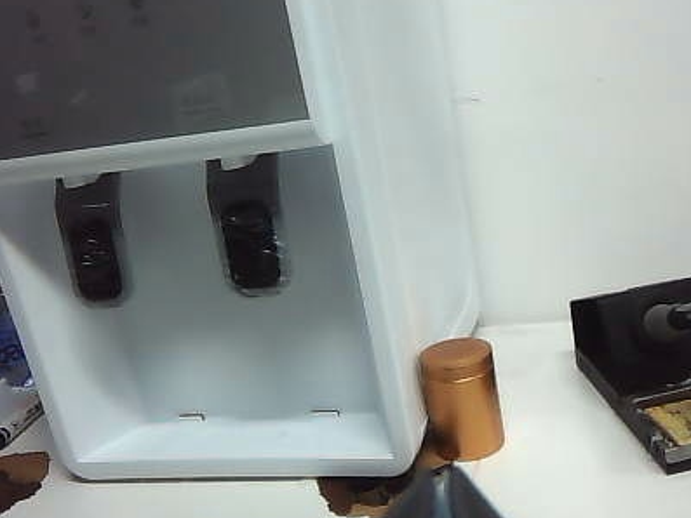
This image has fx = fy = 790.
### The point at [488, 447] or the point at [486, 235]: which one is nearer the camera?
the point at [488, 447]

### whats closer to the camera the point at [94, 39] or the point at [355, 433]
the point at [94, 39]

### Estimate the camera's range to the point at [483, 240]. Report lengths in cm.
66.1 centimeters

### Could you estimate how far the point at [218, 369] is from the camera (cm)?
54.5 centimeters

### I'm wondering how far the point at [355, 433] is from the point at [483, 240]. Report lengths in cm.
23.0 centimeters

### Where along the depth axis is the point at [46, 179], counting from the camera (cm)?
46.2 centimeters

